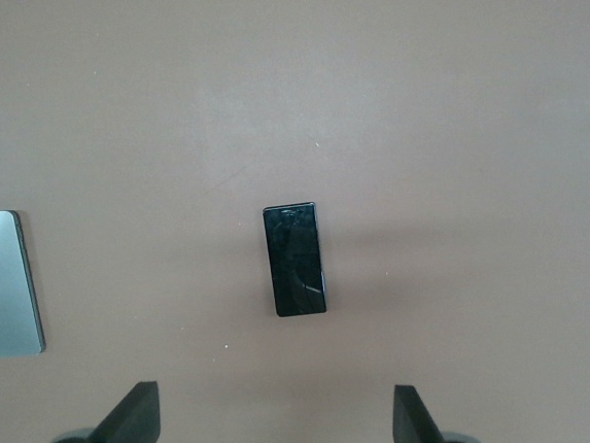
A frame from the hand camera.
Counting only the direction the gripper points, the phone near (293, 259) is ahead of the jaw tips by 39.3 cm.
